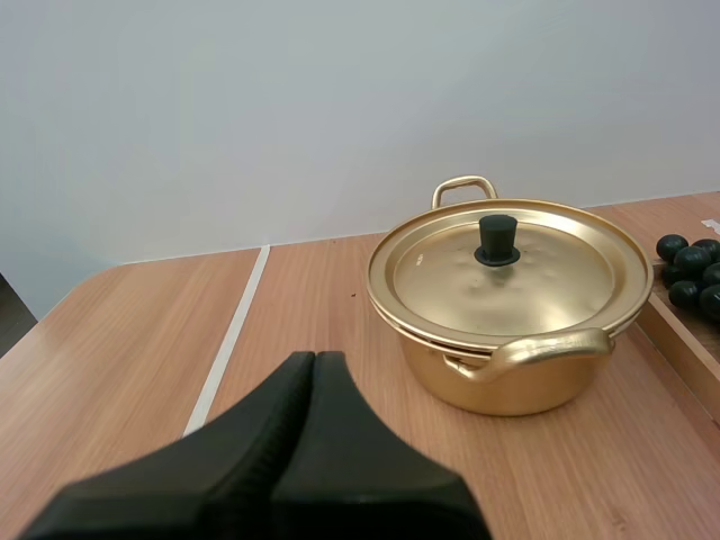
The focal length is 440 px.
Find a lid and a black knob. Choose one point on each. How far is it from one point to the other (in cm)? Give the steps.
Lid: at (464, 276), depth ~ 26.7 cm
Black knob: at (496, 252), depth ~ 26.9 cm
Offset across the image ~ 2.5 cm
Depth offset = 26.9 - 26.7 = 0.2 cm
Distance = sqrt(offset across the image**2 + depth offset**2) = sqrt(2.5**2 + 0.2**2) = 2.5 cm
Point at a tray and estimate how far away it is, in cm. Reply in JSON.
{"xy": [689, 340], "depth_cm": 26.4}
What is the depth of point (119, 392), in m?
0.332
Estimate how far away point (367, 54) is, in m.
0.400
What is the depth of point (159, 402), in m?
0.316
